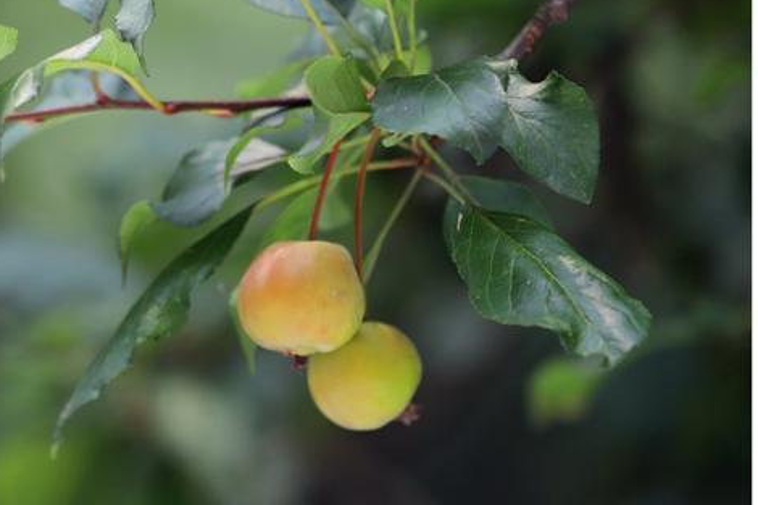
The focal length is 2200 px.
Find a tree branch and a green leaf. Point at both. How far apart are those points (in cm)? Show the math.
Tree branch: pixel (518, 47), depth: about 45.8 cm
Green leaf: pixel (152, 315), depth: about 45.8 cm
Offset in the image plane: about 9.5 cm
Depth offset = 45.8 - 45.8 = 0.0 cm
Total distance = sqrt(offset in the image plane^2 + depth offset^2) = sqrt(9.5^2 + 0.0^2) = 9.5 cm
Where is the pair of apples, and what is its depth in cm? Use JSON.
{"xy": [329, 333], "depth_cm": 43.7}
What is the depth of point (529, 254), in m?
0.43
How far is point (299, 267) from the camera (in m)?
0.44
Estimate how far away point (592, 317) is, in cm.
41.7
